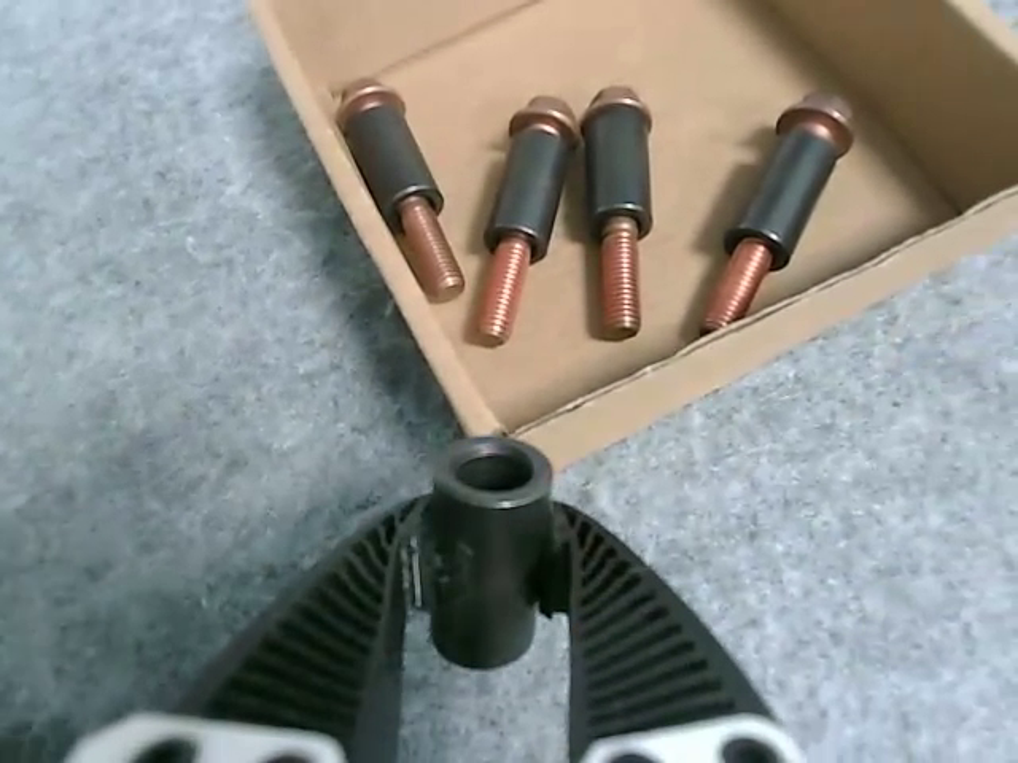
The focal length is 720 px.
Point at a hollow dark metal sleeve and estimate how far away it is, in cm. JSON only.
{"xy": [800, 167], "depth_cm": 17.7}
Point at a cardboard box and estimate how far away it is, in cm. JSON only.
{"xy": [920, 197], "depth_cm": 18.8}
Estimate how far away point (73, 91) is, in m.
0.245
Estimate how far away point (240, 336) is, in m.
0.196
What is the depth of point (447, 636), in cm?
12.2
